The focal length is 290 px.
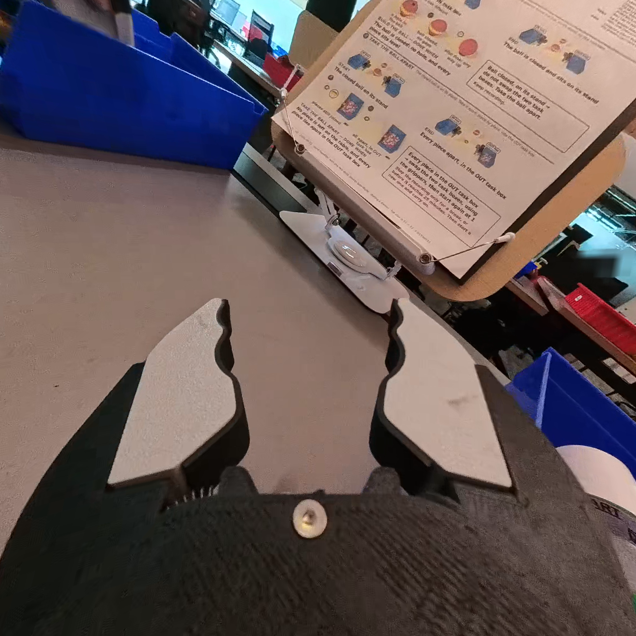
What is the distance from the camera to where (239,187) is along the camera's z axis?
43.3 cm

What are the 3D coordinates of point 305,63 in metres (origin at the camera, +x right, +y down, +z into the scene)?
(-0.071, -1.475, 1.661)

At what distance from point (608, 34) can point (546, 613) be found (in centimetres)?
50.5

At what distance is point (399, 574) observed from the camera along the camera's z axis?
0.044 m

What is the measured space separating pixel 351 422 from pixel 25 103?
1.220 ft

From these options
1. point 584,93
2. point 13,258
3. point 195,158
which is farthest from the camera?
point 195,158

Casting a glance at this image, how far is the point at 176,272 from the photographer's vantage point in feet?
0.792

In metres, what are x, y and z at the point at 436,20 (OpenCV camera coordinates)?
(0.134, -0.336, 0.329)

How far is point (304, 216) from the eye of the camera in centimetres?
49.6

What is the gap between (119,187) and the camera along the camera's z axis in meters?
0.275

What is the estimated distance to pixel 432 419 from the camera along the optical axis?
0.239 ft

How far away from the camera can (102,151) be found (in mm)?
301

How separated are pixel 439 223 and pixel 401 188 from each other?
0.186 ft

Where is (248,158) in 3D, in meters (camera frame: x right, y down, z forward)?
(-0.134, -0.309, 0.555)

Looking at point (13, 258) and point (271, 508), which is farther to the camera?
point (13, 258)

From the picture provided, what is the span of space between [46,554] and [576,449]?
0.414 metres

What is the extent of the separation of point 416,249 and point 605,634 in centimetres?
29.3

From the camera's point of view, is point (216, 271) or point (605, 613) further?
point (216, 271)

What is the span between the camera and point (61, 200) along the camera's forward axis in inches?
8.80

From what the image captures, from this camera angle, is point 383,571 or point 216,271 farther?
point 216,271

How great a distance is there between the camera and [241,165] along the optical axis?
1.678ft

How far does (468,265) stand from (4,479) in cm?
35.9

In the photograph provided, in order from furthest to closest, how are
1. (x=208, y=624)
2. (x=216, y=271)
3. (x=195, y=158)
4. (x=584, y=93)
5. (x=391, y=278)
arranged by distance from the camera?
(x=391, y=278) > (x=195, y=158) > (x=584, y=93) > (x=216, y=271) > (x=208, y=624)
